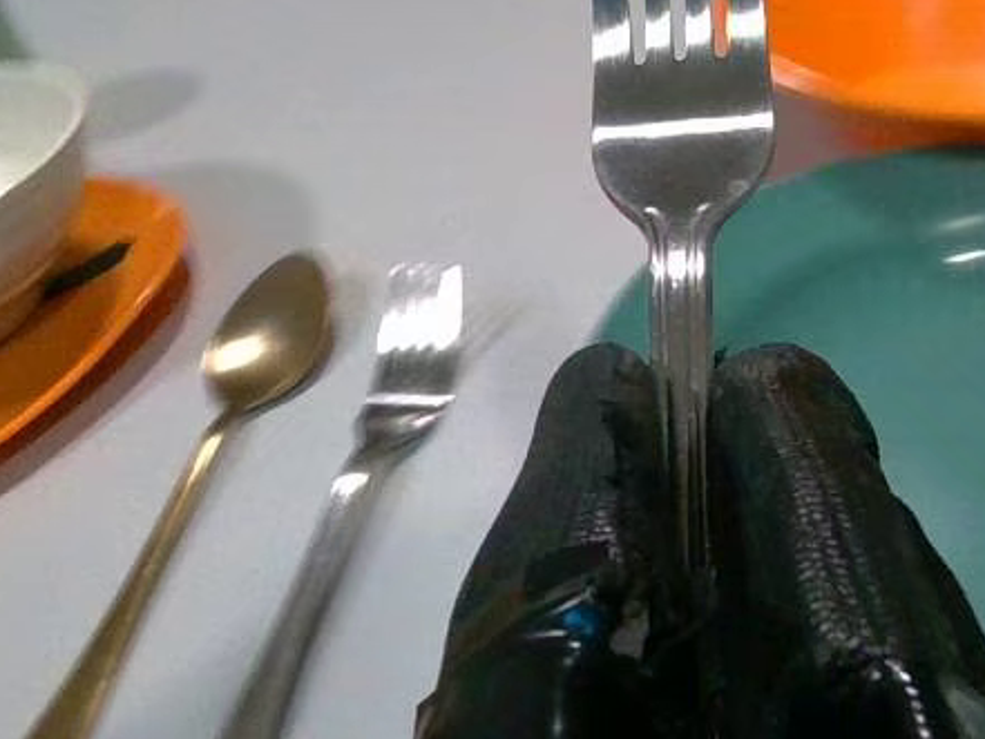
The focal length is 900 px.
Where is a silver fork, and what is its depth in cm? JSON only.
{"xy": [684, 119], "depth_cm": 11.9}
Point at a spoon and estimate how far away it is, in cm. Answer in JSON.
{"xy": [266, 347], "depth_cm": 27.8}
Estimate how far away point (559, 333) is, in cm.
28.6
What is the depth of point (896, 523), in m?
0.067
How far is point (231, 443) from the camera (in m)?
0.265
